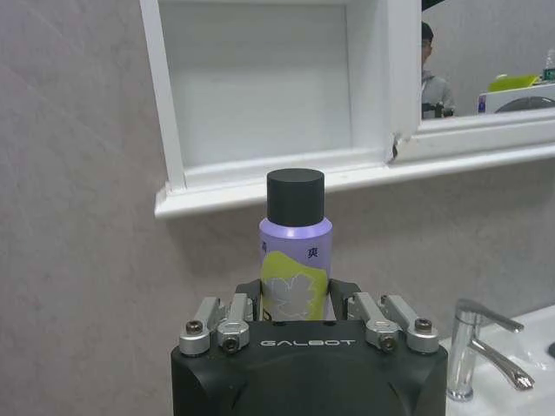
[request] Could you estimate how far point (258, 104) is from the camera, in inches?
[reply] 18.3in
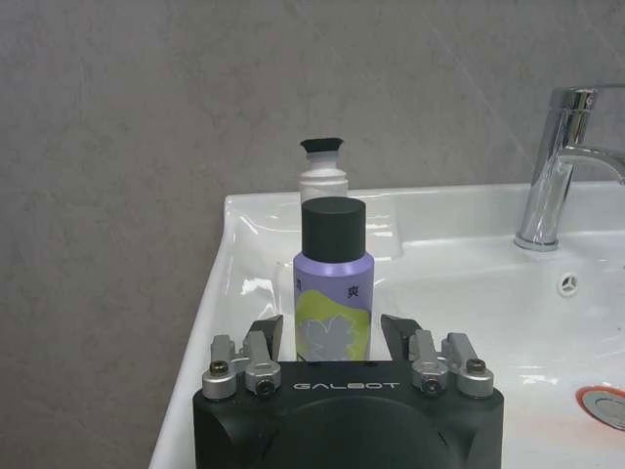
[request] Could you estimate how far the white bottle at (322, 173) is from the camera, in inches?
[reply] 11.8in
